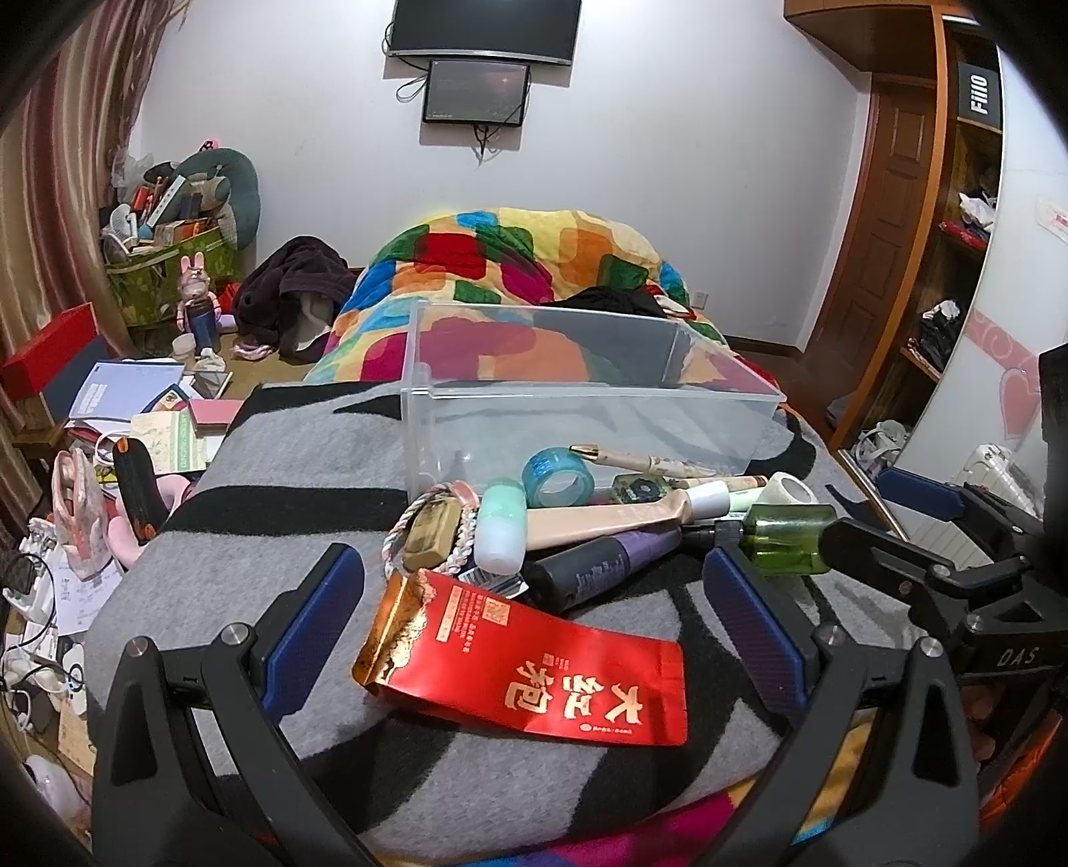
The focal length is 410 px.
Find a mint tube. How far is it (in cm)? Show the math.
Location: (504, 527)
Edges: (476, 527), (527, 533)
Size in the image = sqrt((527 - 476)^2 + (533 - 527)^2) = 51 px
Physical size ≈ 2.4 cm
Depth = focal length * physical size / size in the image = 410 * 2.4 / 51 = 19.3 cm
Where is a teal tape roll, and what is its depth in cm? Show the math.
Location: (558, 477)
Edges: (522, 480), (592, 474)
Size in the image = sqrt((592 - 522)^2 + (480 - 474)^2) = 70 px
Physical size ≈ 3.9 cm
Depth = focal length * physical size / size in the image = 410 * 3.9 / 70 = 22.8 cm
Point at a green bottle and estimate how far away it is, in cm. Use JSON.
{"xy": [788, 537], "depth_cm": 18.3}
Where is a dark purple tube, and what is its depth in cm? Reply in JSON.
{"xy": [601, 567], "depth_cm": 17.8}
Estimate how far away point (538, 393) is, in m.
0.208
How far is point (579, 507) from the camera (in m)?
0.229
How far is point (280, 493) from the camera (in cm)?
21.2
